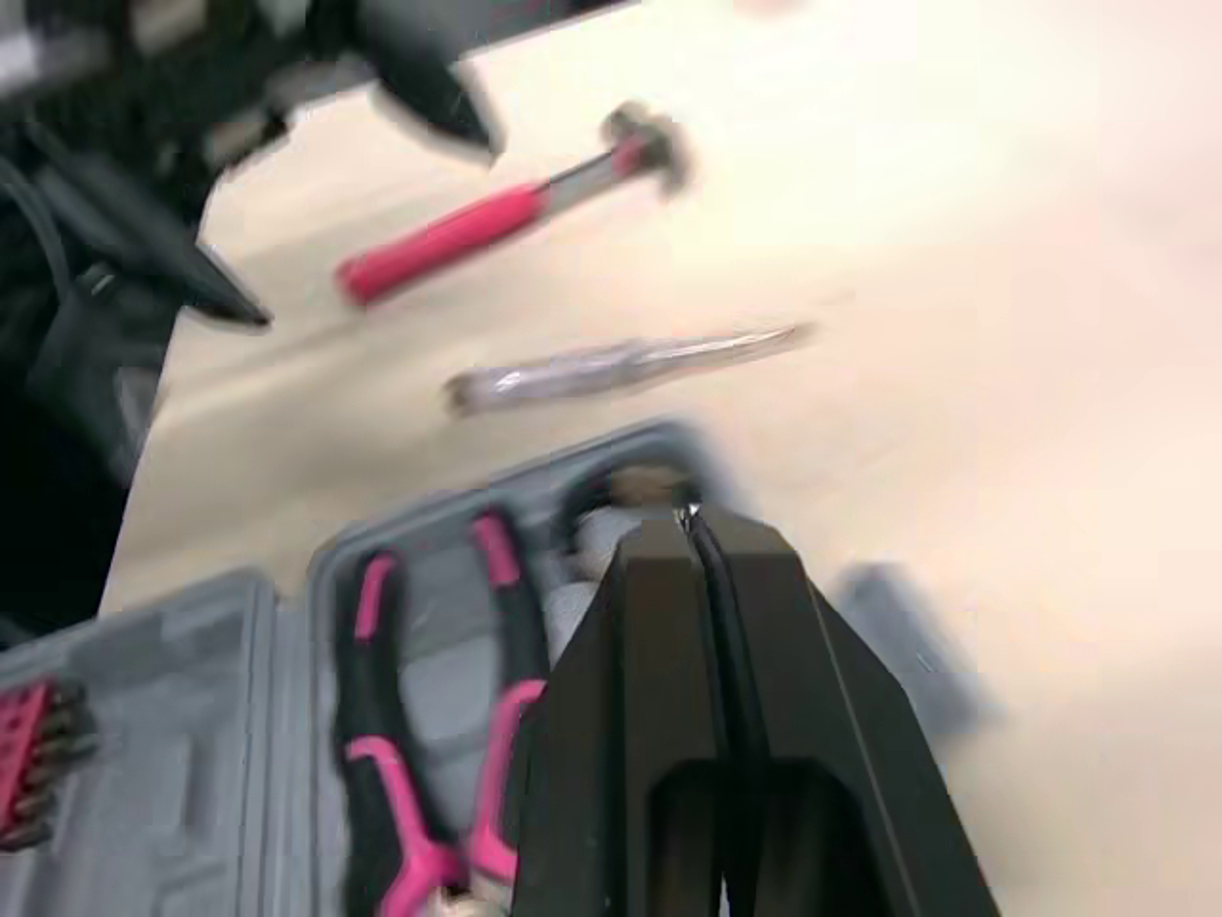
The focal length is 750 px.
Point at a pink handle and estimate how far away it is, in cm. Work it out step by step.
Position in the image: (503, 214)
Endpoints: (345, 290), (545, 190)
Span in the image = √((545 − 345)² + (290 − 190)²) = 224 px
True span ≈ 11.0 cm
Depth = focal length × true span ÷ span in the image = 750 × 11.0 ÷ 224 = 36.8 cm
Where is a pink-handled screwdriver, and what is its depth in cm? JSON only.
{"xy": [642, 138], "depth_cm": 39.0}
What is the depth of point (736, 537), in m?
0.079
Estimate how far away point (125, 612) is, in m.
0.224
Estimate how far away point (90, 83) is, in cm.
19.3
